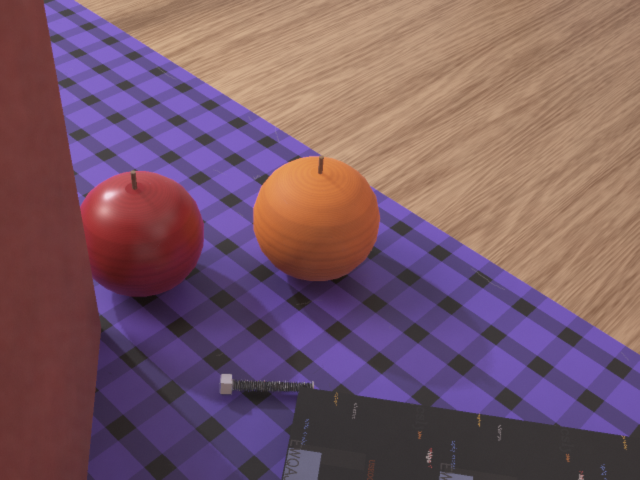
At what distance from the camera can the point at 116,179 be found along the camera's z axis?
1.353 feet

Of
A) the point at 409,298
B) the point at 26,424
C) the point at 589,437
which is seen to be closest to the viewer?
the point at 26,424

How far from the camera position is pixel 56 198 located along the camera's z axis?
308 millimetres

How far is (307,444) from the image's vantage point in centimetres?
35.7

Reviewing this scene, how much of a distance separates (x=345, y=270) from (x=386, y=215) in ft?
0.258

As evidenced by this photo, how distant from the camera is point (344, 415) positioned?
1.213 feet

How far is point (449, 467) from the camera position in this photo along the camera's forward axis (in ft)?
1.160

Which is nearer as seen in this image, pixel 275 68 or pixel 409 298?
pixel 409 298

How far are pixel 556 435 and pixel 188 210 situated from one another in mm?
205

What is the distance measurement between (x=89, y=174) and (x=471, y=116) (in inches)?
62.15

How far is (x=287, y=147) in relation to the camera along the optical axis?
541 mm

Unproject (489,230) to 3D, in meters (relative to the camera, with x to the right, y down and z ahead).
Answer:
(0.346, -0.019, 1.675)

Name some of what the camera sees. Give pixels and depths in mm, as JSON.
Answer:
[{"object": "bolt", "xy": [258, 385], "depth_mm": 389}]

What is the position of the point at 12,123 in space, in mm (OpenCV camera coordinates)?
(-91, -34, 242)

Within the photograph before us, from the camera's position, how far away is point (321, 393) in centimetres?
37.8

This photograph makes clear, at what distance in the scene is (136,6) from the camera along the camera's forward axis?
227.8 cm

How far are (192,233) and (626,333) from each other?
125.6cm

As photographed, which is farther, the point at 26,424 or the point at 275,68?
the point at 275,68
